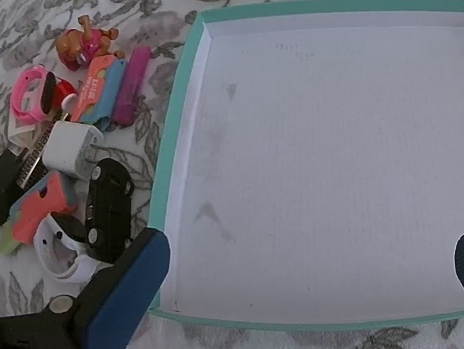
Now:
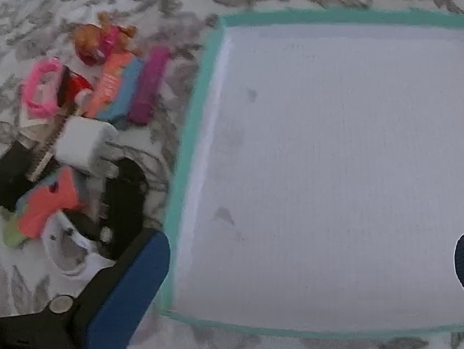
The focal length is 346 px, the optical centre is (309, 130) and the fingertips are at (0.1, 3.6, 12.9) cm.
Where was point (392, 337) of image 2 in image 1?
[381, 327]
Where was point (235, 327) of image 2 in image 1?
[221, 323]
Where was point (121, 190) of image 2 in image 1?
[107, 191]
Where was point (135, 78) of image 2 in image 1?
[117, 79]
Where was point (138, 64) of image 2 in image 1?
[120, 65]
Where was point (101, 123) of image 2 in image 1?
[86, 126]
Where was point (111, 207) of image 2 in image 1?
[96, 208]
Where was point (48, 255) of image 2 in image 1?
[40, 259]
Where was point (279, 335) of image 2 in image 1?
[267, 329]
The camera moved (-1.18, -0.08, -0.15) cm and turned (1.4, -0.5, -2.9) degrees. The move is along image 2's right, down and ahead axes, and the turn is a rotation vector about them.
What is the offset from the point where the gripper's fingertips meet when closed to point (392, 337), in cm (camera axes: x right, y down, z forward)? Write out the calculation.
Same point in image 1: (381, 327)
Lens distortion: too large to triangulate
Estimated depth ≈ 15.7 cm
Right of the camera ≈ 4.4 cm
Down from the camera ≈ 11.0 cm
Offset = (right, down, depth) - fingertips = (4.4, 11.0, 15.7) - (0.1, 3.6, 12.9) = (4.3, 7.4, 2.8) cm
Would the fingertips close on that exact spot? no
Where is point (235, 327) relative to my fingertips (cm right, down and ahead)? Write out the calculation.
Same point in image 1: (221, 323)
Lens distortion: too large to triangulate
Estimated depth ≈ 16.1 cm
Right of the camera ≈ -4.0 cm
Down from the camera ≈ 10.6 cm
Offset = (right, down, depth) - fingertips = (-4.0, 10.6, 16.1) - (0.1, 3.6, 12.9) = (-4.1, 7.0, 3.2) cm
Would the fingertips close on that exact spot? no
